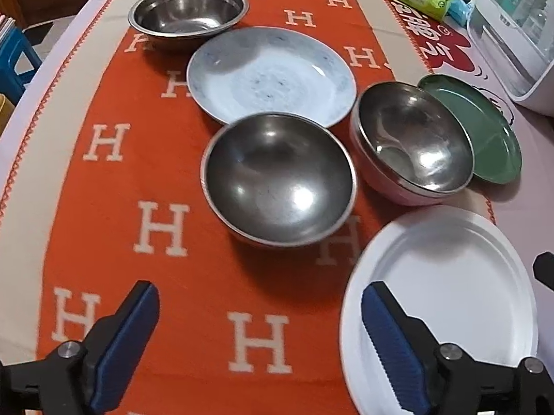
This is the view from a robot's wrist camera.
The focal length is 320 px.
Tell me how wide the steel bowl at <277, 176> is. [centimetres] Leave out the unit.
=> 11.1
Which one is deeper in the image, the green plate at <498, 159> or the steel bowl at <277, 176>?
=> green plate
